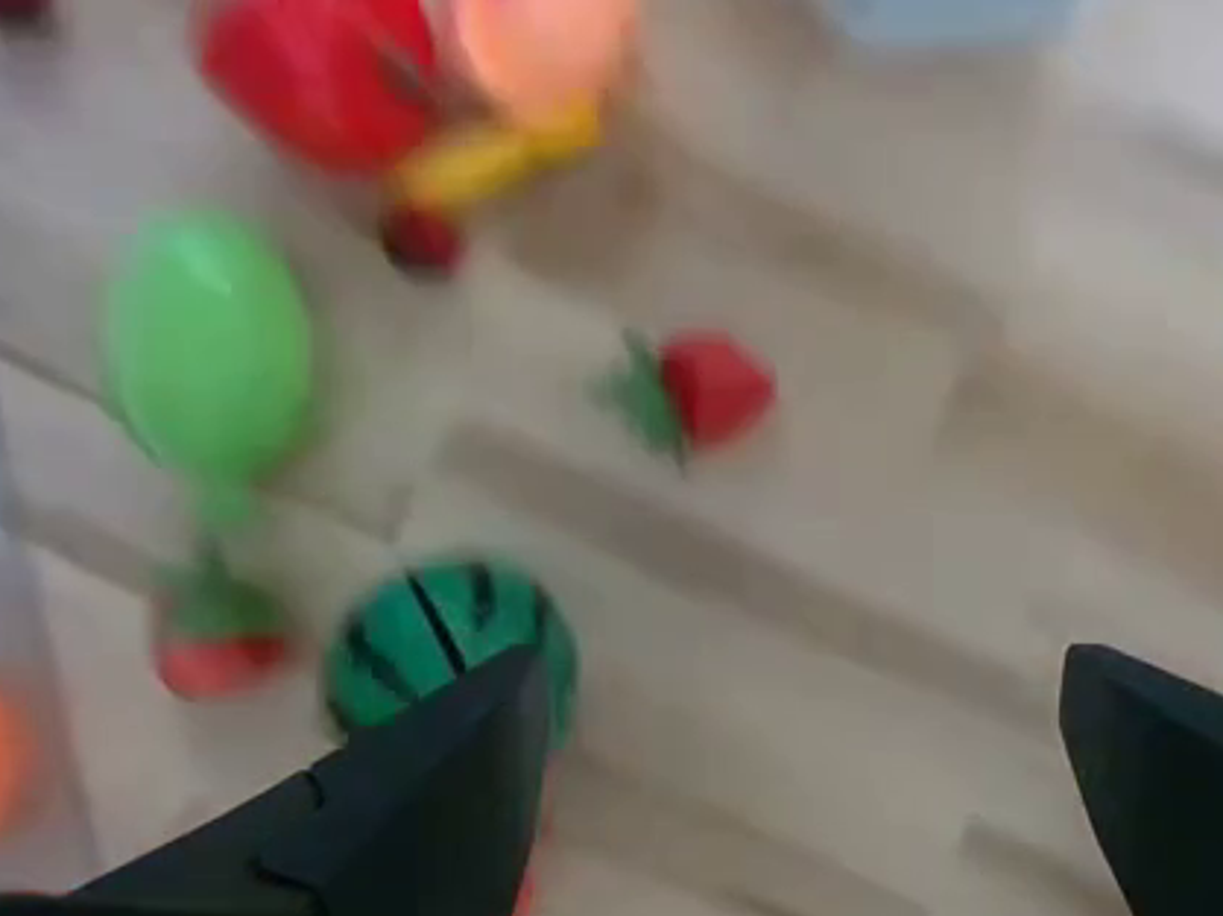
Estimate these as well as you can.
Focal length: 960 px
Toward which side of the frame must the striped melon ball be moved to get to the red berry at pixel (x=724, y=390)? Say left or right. right
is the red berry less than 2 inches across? yes
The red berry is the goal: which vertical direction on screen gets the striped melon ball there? up
